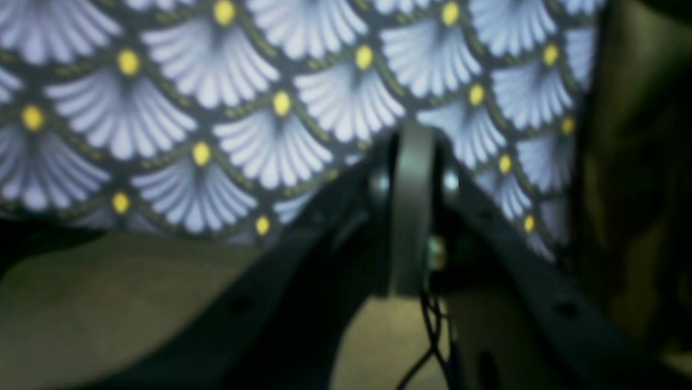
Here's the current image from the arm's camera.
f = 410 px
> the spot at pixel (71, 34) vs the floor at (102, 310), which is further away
The floor at (102, 310).
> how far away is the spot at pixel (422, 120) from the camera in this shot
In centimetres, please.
Approx. 13 centimetres.
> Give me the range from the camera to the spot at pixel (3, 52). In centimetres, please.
Approx. 11 centimetres.
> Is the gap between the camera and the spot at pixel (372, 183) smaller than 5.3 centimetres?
No.
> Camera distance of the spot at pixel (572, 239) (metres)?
Approx. 0.16 metres.
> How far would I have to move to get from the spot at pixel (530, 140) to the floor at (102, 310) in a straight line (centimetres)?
Approx. 105 centimetres.
